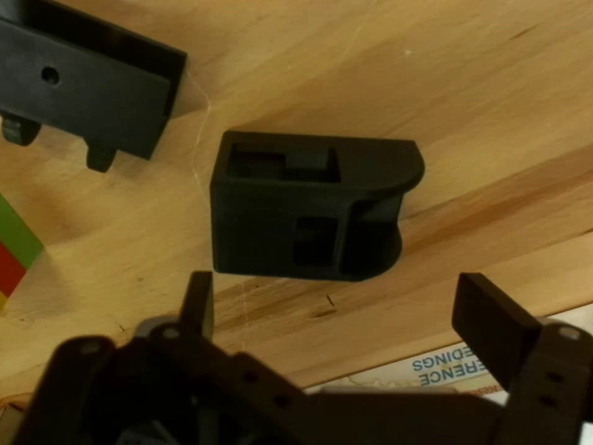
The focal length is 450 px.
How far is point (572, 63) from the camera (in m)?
0.170
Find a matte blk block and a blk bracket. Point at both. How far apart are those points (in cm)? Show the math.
Matte blk block: pixel (307, 190), depth: about 15.6 cm
Blk bracket: pixel (68, 73), depth: about 15.0 cm
Gap in the image plane: about 8.9 cm
Depth gap = 15.6 - 15.0 = 0.6 cm
Total distance = sqrt(gap in the image plane^2 + depth gap^2) = sqrt(8.9^2 + 0.6^2) = 8.9 cm
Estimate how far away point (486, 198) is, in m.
0.207
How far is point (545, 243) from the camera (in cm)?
21.9
